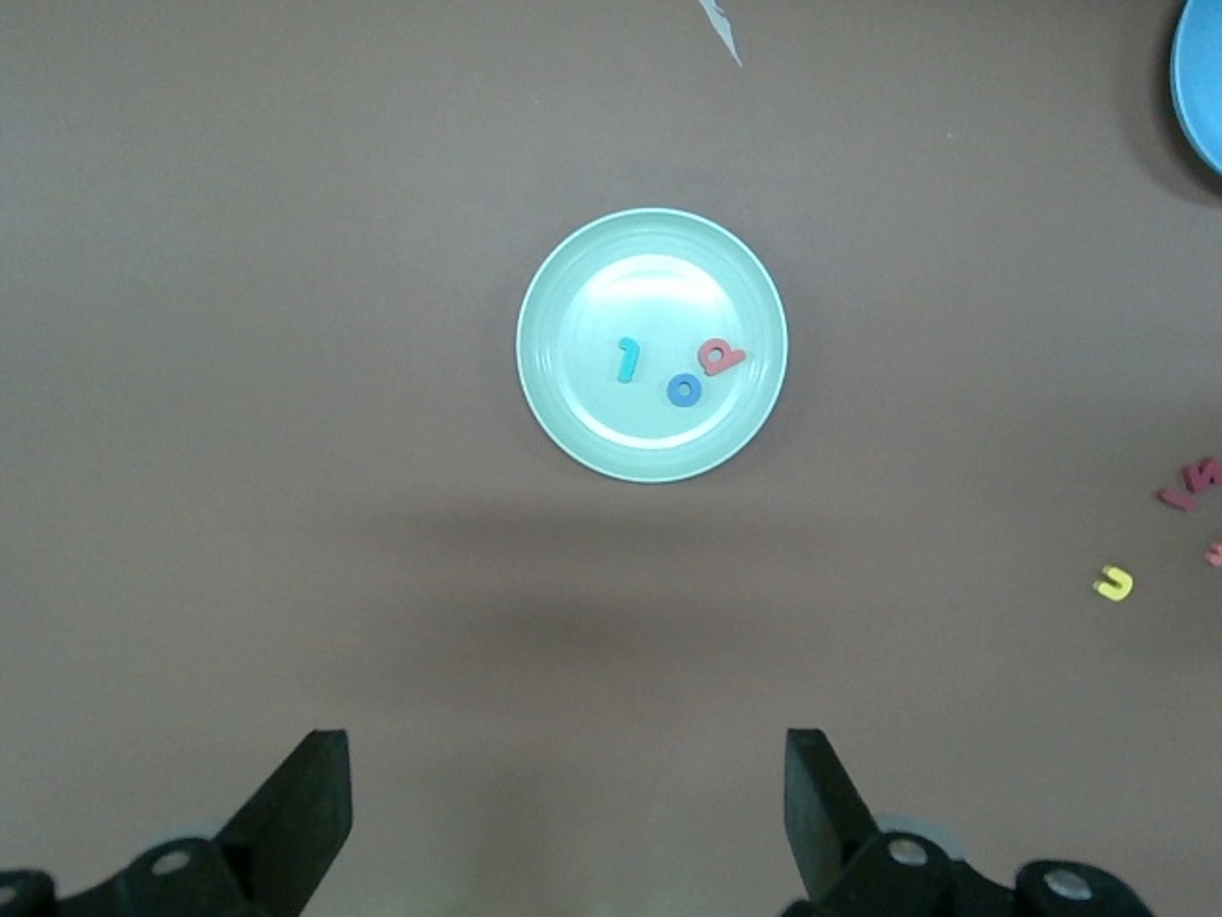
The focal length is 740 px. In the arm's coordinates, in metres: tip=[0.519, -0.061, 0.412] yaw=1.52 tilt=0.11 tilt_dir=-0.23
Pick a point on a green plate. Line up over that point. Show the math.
Green plate: pixel (611, 285)
Where the gripper would land: (613, 446)
Error right in the image: about 0.001 m
Error up in the image: about 0.120 m
Image right, in the arm's axes = (cos(yaw), sin(yaw)) = (cos(1.52), sin(1.52)) = (0.051, 0.999)
Image up, in the arm's axes = (-sin(yaw), cos(yaw)) = (-0.999, 0.051)
Move = error right * image right + error up * image up = 0.001 * (0.051, 0.999) + 0.120 * (-0.999, 0.051) = (-0.120, 0.007) m
Goal = tip + move = (0.519, -0.061) + (-0.120, 0.007) = (0.399, -0.054) m
Distance to move = sqrt((-0.120)^2 + 0.007^2) = 0.120 m
Lined up already (within 0.02 m)? 0.120 >= 0.02, so no
